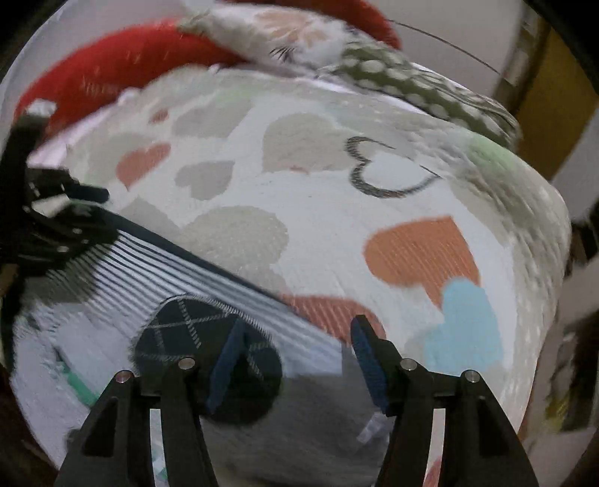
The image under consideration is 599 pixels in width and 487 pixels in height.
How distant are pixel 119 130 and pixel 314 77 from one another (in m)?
0.406

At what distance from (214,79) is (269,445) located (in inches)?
22.77

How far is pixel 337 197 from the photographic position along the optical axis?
0.209m

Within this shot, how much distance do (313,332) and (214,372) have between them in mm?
87

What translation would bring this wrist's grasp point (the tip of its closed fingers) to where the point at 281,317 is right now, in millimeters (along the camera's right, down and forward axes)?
(-11, 4, 25)

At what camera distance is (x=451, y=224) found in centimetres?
19.0

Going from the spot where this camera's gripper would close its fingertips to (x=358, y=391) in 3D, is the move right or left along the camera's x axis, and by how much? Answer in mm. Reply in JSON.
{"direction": "right", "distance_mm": 40}

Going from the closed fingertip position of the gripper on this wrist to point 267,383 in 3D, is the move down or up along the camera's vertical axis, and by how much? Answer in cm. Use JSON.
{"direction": "down", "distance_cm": 4.5}

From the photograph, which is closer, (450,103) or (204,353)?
(204,353)

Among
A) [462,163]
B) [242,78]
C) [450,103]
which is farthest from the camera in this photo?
[242,78]

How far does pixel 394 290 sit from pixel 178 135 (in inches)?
12.70

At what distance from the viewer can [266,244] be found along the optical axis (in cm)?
18.1

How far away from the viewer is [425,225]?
191 mm

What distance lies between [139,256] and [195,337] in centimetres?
9.3

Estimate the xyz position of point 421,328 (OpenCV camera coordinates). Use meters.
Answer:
(0.094, 0.053, 0.148)

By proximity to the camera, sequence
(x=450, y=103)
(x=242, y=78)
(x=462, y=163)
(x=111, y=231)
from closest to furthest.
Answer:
(x=111, y=231) < (x=462, y=163) < (x=450, y=103) < (x=242, y=78)

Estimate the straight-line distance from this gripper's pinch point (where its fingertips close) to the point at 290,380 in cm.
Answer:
4.3

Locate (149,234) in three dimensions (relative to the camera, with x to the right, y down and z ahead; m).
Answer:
(-0.132, -0.021, 0.177)

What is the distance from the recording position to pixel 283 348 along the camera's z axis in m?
0.144

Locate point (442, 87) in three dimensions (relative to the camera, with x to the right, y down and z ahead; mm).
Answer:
(288, -334, 288)

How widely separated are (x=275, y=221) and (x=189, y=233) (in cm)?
7.6

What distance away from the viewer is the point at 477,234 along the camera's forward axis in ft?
0.613

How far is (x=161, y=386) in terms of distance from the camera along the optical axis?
0.211 feet

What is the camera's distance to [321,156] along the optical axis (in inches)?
9.22

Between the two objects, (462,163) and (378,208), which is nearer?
(378,208)

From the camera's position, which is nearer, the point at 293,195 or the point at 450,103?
the point at 293,195

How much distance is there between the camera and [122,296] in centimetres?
15.3
